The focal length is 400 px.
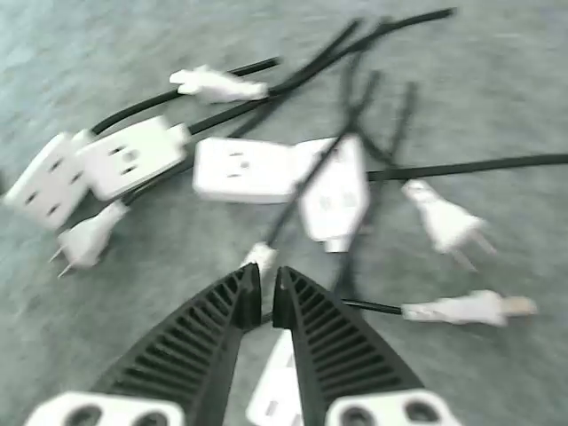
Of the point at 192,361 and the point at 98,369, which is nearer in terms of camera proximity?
the point at 192,361

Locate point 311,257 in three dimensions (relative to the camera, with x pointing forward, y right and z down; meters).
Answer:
(0.217, 0.010, 0.024)

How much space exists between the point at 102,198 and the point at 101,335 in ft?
0.25

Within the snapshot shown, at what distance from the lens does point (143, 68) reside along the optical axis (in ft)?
0.91

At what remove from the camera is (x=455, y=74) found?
0.24 meters

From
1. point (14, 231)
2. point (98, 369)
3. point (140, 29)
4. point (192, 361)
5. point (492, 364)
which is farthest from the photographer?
point (140, 29)

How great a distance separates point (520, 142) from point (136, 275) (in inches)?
8.92

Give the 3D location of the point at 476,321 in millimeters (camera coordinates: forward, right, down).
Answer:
(193, 88, 52)

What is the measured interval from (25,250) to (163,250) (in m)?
0.09

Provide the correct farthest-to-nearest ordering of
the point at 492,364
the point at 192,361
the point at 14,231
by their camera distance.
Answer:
the point at 14,231 → the point at 492,364 → the point at 192,361

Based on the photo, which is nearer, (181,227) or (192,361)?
(192,361)

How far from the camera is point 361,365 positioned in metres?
0.09

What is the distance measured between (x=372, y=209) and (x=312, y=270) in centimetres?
4.7

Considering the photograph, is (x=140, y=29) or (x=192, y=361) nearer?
(x=192, y=361)

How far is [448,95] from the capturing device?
0.765 ft

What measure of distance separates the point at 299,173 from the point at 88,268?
0.457ft

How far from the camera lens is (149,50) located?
281 millimetres

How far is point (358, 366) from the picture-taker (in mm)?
90

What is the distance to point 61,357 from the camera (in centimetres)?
22.4

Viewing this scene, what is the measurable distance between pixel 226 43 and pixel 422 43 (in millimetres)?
127

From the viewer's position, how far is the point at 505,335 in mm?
189

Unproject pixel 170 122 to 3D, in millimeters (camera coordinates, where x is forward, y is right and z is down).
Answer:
(260, -79, -60)

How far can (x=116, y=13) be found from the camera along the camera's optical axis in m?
0.30
